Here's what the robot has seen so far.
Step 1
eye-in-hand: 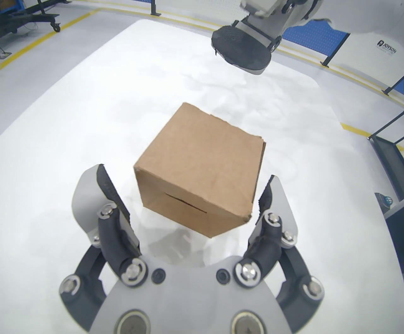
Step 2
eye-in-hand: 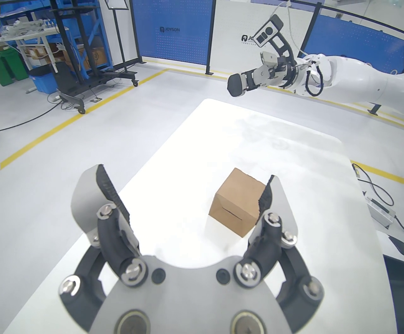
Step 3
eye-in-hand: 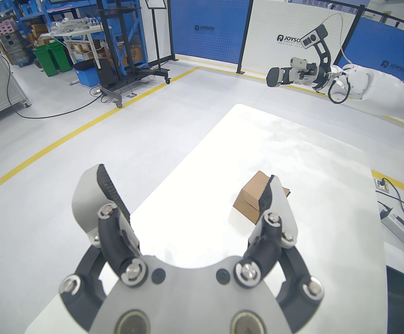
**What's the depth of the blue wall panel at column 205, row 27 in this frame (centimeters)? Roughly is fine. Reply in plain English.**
The photo places the blue wall panel at column 205, row 27 at a depth of 264 cm.

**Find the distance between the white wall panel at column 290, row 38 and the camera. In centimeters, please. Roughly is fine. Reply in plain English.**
The estimated depth of the white wall panel at column 290, row 38 from the camera is 213 cm.

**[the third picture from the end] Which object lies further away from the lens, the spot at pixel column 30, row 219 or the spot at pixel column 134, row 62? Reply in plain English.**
Of the spot at pixel column 30, row 219 and the spot at pixel column 134, row 62, the camera is farther from the spot at pixel column 134, row 62.

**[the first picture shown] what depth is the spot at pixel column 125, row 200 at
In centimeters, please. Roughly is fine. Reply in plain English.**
Along the camera's viewing axis, the spot at pixel column 125, row 200 is 16 cm out.

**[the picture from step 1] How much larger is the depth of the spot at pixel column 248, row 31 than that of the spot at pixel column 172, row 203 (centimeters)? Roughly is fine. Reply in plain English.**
Depth-wise, the spot at pixel column 248, row 31 exceeds the spot at pixel column 172, row 203 by 3 cm.

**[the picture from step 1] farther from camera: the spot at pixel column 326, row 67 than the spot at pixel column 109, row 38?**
Yes

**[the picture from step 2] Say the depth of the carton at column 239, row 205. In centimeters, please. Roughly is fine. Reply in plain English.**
The depth at the carton at column 239, row 205 is 24 cm.

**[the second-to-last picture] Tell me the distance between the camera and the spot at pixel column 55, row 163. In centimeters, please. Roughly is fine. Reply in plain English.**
The spot at pixel column 55, row 163 sits 118 cm from the camera.

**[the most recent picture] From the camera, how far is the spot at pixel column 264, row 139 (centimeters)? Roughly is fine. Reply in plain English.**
The z-distance from the camera to the spot at pixel column 264, row 139 is 58 cm.

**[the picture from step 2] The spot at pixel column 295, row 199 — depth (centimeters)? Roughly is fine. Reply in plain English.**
Relative to the camera, the spot at pixel column 295, row 199 sits at a depth of 37 cm.

